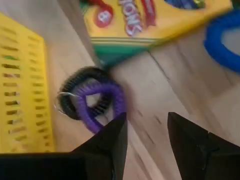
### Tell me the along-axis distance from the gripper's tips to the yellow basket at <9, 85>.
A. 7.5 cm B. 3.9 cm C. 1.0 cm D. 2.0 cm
D

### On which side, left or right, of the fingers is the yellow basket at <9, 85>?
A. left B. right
A

